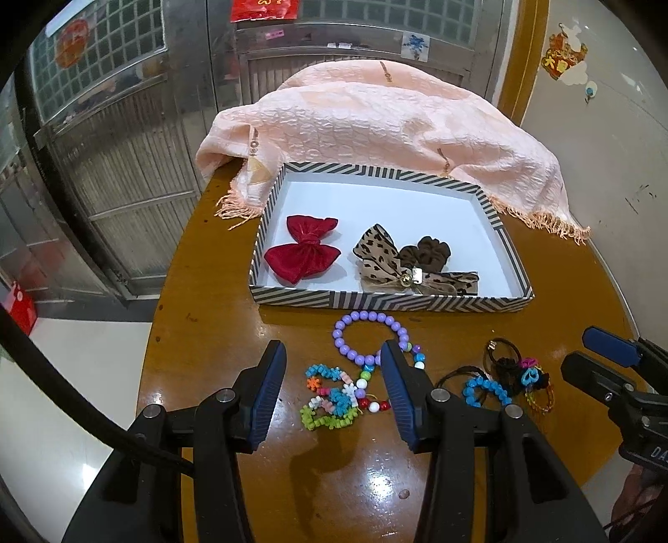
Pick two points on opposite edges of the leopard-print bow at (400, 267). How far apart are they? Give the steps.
Real size ≈ 11.8 cm
Opposite edges: (356, 245), (455, 295)
Apparent size = √((455 − 356)² + (295 − 245)²) = 111 px
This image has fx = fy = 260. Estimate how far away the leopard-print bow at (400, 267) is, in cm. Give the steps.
Depth = focal length × real size / apparent size = 260 × 11.8 / 111 = 27.6 cm
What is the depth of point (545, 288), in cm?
30.2
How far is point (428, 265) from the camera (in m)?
0.275
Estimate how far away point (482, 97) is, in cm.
54.4
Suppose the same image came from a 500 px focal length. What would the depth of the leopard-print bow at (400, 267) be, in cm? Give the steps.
Depth = focal length × real size / apparent size = 500 × 11.8 / 111 = 53.2 cm
